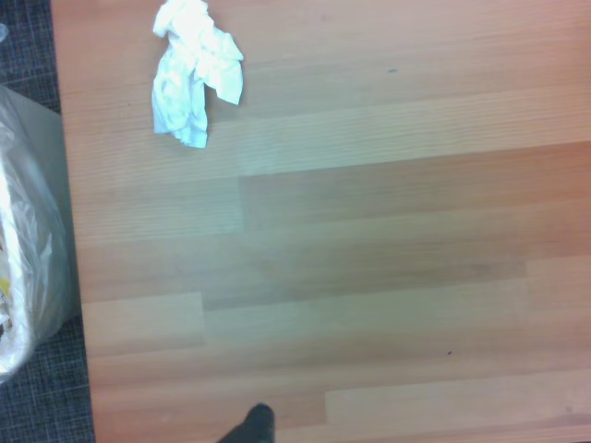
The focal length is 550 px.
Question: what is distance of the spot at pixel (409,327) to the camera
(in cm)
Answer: 41.8

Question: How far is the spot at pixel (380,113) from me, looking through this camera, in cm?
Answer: 41.8

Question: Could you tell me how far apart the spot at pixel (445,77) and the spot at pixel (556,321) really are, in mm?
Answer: 201

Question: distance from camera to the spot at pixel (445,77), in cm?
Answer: 41.8

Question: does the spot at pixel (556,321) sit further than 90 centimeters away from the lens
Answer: Nope.

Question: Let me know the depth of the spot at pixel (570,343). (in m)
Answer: 0.419

